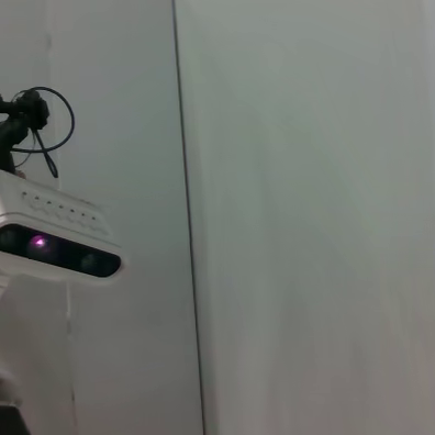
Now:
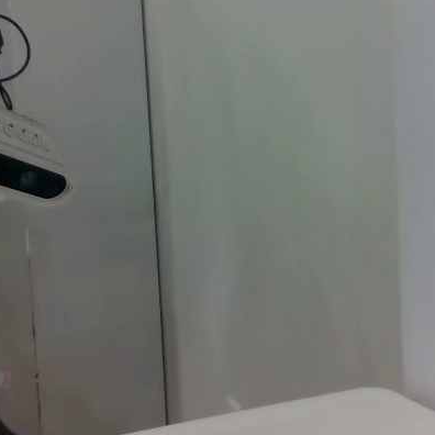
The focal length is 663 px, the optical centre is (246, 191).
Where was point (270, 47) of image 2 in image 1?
[304, 112]
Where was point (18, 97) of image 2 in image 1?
[60, 162]
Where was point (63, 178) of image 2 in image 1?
[118, 258]
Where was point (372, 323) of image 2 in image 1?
[417, 388]
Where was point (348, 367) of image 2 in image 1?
[393, 433]
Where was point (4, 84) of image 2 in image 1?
[50, 153]
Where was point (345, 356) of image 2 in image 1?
[390, 422]
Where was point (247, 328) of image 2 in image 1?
[288, 392]
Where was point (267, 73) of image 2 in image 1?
[302, 136]
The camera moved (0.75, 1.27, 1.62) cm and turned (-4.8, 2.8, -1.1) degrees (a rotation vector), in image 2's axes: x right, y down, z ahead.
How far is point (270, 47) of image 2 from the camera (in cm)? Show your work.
Same point in image 1: (304, 112)
Lens distortion: small
Without the rotation = (304, 112) rotated by (4.8, -2.8, 1.1) degrees = (274, 56)
Parallax in y = 56 - 47 = 9 px, too small to triangulate
Estimated depth ≈ 123.2 cm
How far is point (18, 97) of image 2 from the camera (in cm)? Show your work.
Same point in image 1: (60, 162)
Lens distortion: small
Without the rotation = (60, 162) rotated by (4.8, -2.8, 1.1) degrees = (24, 101)
Parallax in x = 24 - 18 = 6 px, too small to triangulate
Estimated depth ≈ 160.4 cm
